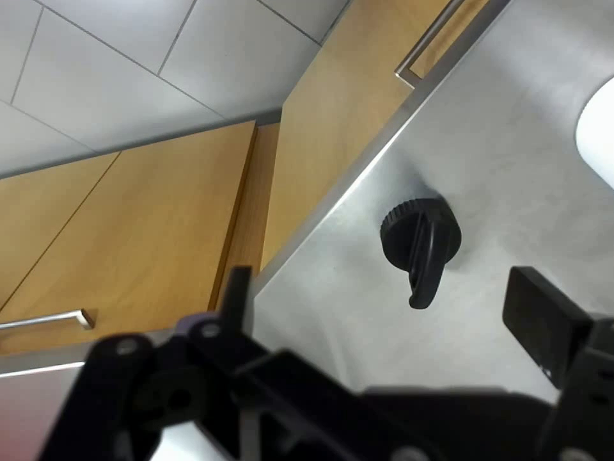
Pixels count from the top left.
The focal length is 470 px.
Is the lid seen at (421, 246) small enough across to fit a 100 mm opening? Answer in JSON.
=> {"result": true}
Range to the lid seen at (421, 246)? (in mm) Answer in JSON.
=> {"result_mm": 400}
